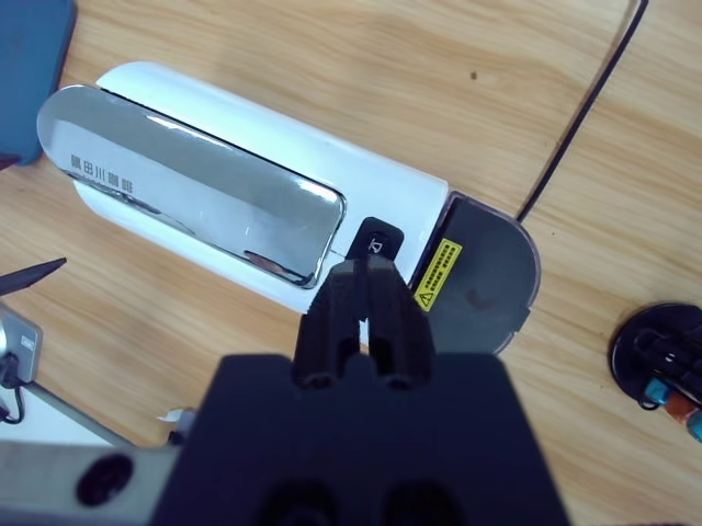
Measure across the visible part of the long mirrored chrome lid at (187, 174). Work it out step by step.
Physical size ≈ 4.9 cm
Edges: (166, 222), (205, 135)
Size in pixels = √((205 − 166)² + (222 − 135)²) = 95 px
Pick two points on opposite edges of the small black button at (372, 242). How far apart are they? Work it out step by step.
Physical size ≈ 1.9 cm
Edges: (357, 235), (395, 254)
Size in pixels = √((395 − 357)² + (254 − 235)²) = 42 px
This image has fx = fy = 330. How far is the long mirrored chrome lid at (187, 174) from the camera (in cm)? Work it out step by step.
Distance from the camera = focal length × physical size ÷ size in pixels = 330 × 4.9 ÷ 95 = 17.0 cm
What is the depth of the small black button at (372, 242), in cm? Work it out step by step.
Distance from the camera = focal length × physical size ÷ size in pixels = 330 × 1.9 ÷ 42 = 14.9 cm
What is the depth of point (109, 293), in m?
0.443
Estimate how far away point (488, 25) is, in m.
0.316
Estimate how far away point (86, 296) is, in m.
0.451
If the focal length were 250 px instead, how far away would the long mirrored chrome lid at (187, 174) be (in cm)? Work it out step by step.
Distance from the camera = focal length × physical size ÷ size in pixels = 250 × 4.9 ÷ 95 = 12.9 cm
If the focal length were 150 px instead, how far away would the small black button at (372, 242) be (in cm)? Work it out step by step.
Distance from the camera = focal length × physical size ÷ size in pixels = 150 × 1.9 ÷ 42 = 6.8 cm
